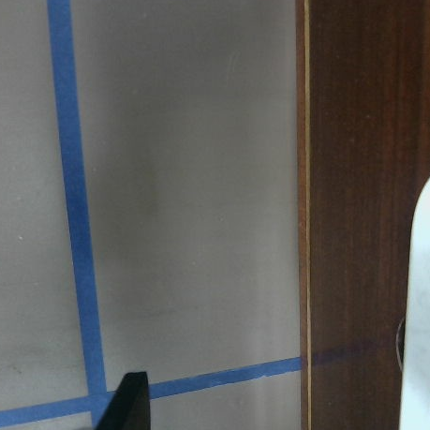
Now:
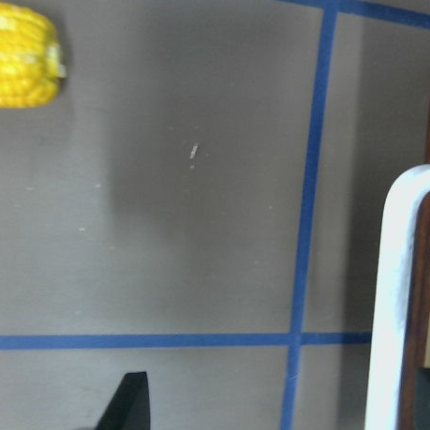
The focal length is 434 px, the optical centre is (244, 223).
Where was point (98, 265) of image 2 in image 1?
out of view
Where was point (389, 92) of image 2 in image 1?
[174, 56]
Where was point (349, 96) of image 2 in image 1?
[113, 68]
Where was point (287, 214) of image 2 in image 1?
[48, 243]
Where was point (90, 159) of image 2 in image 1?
out of view
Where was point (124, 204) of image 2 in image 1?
out of view
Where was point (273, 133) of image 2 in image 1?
out of view
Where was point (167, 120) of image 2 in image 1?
out of view
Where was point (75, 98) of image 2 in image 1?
out of view
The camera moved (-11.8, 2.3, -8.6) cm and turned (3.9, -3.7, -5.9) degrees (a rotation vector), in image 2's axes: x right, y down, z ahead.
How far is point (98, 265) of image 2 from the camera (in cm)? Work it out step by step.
Match in image 1: out of view, so can't triangulate
Estimated depth ~ 28.9 cm
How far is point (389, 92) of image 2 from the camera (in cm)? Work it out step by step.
Match in image 1: (174, 56)
Lens distortion: small
Corrected for the turn = (174, 56) rotated by (-3.9, 3.7, 5.9) degrees = (219, 85)
Parallax in x = 219 - 389 = -170 px
Pixels from centre = 219 - 244 = -25 px
Depth = (focal length * move right - pixels from centre * move ahead) / parallax = (434 * (-11.8) - (-25) * (-8.6)) / (-170) = (-5121.2 - 215) / (-170) = -5336.2 / (-170) = 31.4 cm
